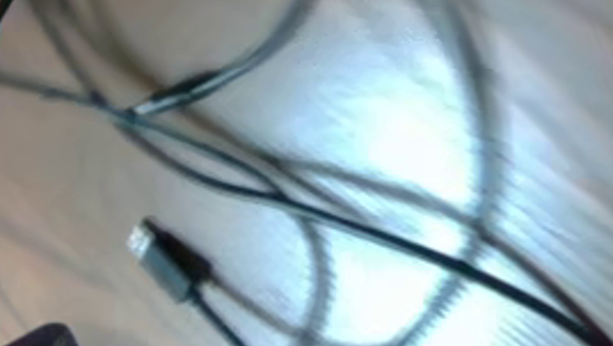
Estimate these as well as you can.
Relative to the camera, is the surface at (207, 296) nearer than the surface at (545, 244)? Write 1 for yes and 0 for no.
0

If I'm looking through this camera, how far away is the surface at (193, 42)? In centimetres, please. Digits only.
30.7

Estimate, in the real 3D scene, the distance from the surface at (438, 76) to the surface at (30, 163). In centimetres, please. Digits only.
22.5

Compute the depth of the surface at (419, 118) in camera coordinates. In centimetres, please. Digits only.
26.0

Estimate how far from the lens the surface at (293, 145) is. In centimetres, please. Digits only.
29.4

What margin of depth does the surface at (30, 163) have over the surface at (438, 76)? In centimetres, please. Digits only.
13.7

